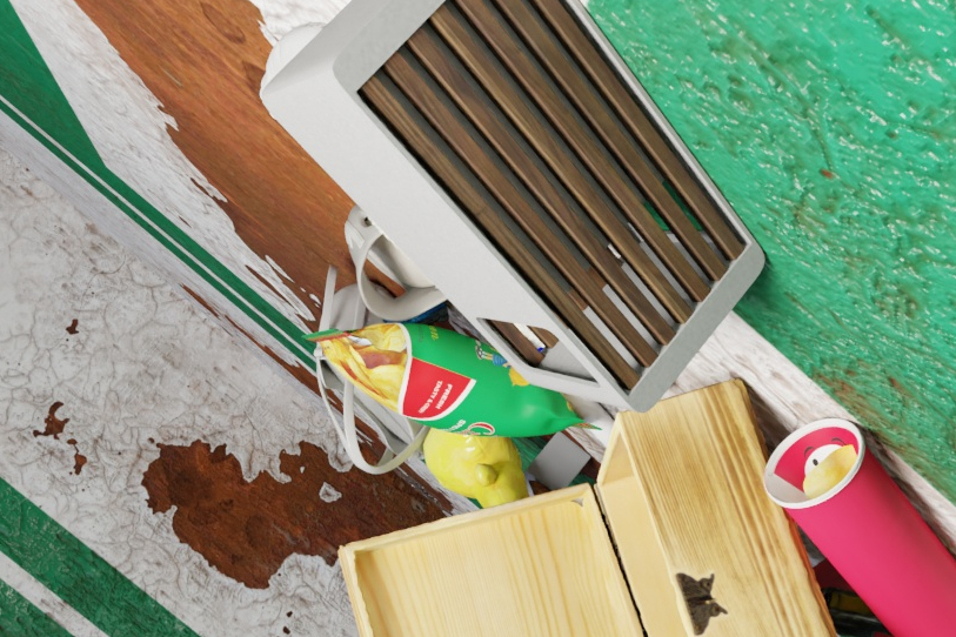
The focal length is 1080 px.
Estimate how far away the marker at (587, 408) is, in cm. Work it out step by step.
Edge pixels: (550, 347), (609, 437)
Physical span across the view ≈ 10.2 cm
Span in the image = √((609 − 550)² + (437 − 347)²) = 108 px
Depth = focal length × physical span / span in the image = 1080 × 10.2 / 108 = 102.0 cm
